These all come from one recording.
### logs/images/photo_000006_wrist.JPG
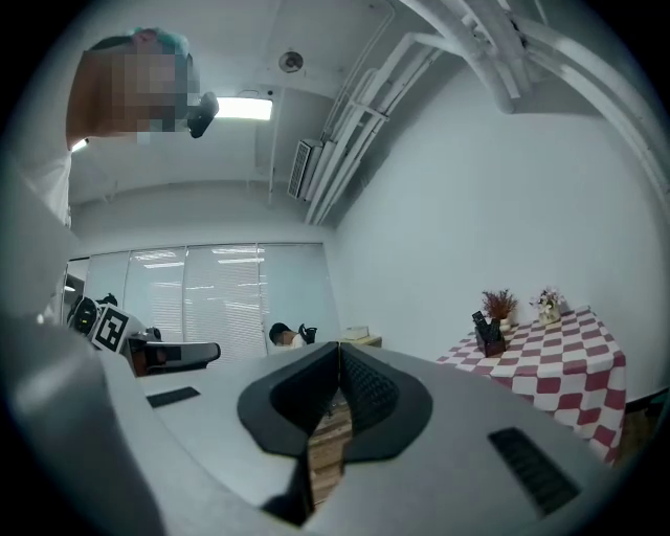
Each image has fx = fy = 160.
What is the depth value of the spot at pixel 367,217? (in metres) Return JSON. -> {"value_m": 1.96}
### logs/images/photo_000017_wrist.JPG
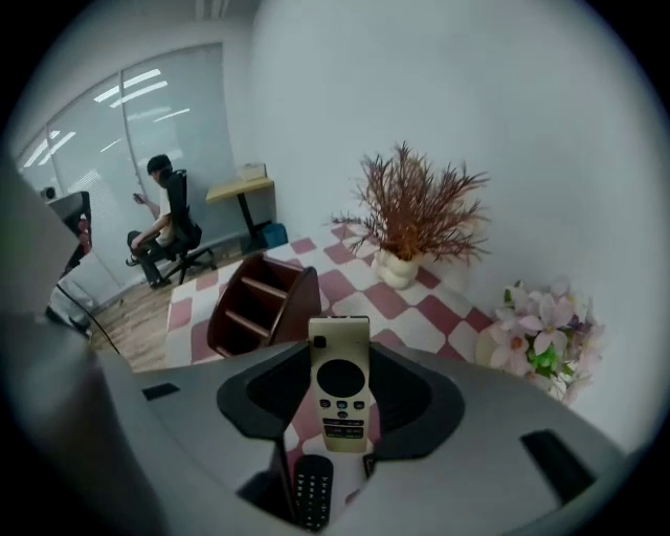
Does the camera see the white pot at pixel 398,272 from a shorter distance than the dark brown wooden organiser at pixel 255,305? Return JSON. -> {"value": false}
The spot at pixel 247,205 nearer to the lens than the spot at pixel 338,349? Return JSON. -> {"value": false}
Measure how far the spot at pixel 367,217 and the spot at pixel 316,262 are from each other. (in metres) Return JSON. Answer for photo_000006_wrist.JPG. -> {"value_m": 1.06}
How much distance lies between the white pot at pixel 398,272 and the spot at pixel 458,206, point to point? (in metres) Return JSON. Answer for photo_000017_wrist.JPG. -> {"value_m": 0.16}
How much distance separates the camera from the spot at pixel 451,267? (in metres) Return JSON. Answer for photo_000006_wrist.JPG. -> {"value_m": 1.06}
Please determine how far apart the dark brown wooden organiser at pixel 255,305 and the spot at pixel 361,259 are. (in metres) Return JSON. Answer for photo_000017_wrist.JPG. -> {"value_m": 0.27}
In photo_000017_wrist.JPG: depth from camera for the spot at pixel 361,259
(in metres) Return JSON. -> {"value_m": 0.41}
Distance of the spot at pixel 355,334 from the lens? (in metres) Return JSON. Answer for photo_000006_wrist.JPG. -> {"value_m": 2.01}
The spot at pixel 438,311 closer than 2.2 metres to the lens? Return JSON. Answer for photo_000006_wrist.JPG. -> {"value": true}
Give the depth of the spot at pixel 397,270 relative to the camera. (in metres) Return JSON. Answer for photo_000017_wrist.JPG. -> {"value_m": 0.29}
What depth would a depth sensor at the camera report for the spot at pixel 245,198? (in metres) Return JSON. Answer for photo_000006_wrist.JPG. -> {"value_m": 2.37}
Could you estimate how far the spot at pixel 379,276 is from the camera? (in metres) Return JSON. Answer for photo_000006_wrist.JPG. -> {"value_m": 1.83}
